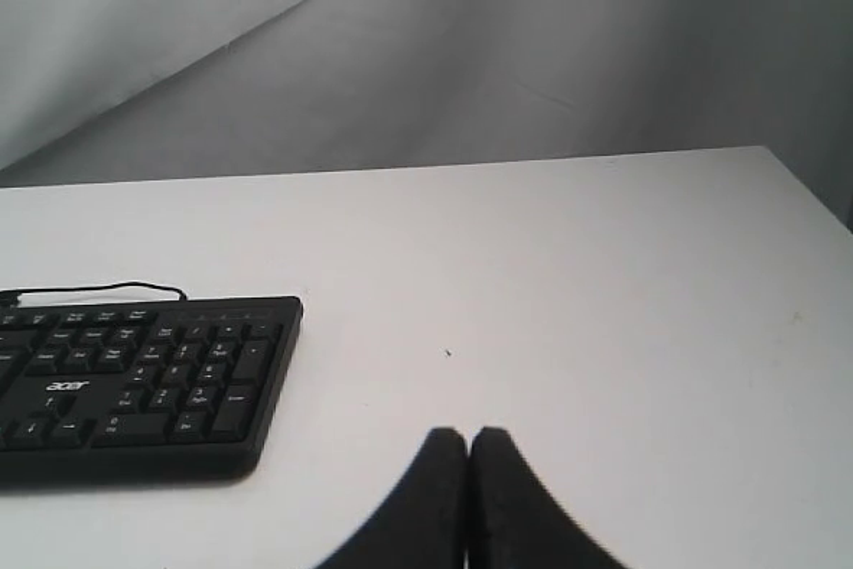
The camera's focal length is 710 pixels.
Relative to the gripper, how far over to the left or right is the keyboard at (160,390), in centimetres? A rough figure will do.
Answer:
16 centimetres left
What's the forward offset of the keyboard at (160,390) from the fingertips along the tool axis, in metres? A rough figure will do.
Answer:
0.25 metres
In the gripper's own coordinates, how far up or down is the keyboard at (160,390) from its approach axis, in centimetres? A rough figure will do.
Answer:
10 centimetres down
